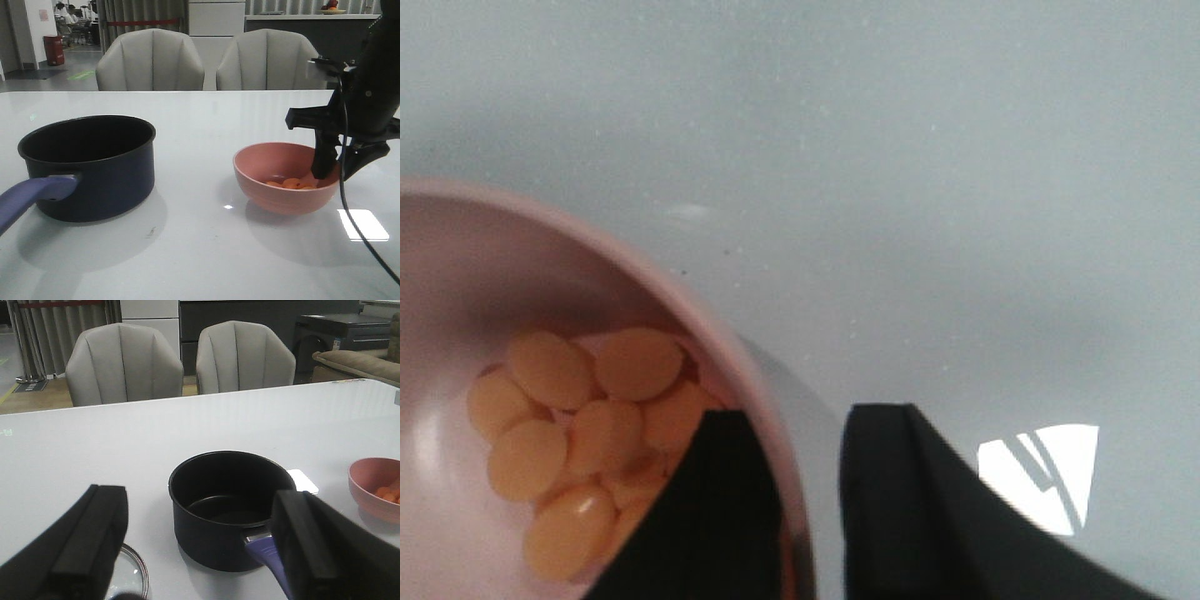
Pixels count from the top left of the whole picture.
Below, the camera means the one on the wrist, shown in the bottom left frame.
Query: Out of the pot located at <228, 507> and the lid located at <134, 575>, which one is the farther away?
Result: The pot
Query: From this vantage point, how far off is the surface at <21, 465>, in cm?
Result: 63.0 centimetres
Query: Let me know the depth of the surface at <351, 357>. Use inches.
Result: 70.7 inches
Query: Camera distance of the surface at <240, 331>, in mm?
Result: 1450 millimetres
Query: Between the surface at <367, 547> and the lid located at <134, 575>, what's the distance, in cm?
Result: 36.8 centimetres
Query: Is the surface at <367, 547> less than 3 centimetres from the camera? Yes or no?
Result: No
